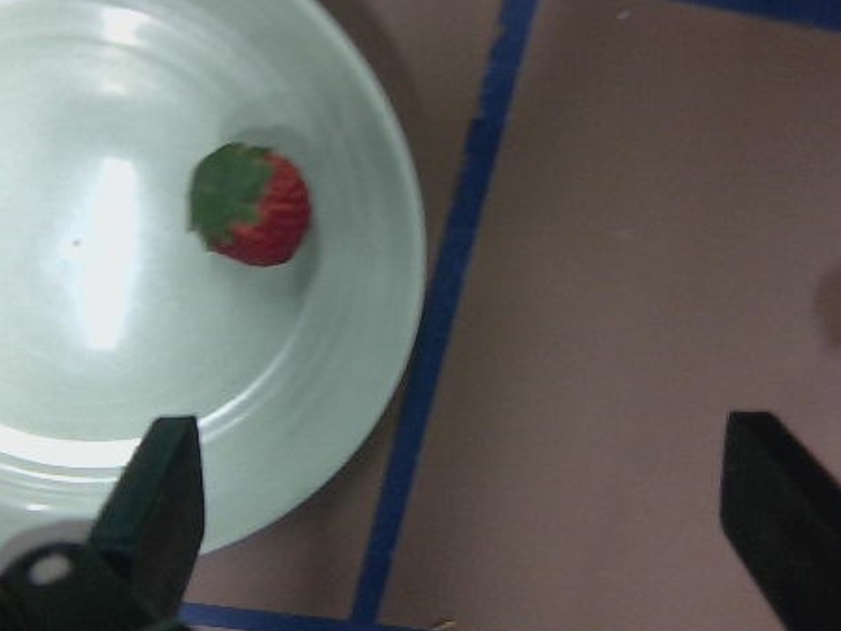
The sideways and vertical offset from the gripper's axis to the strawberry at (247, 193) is 5cm to the left and 3cm up.
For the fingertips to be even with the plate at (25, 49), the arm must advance 8cm.
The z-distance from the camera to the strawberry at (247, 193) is 22cm.
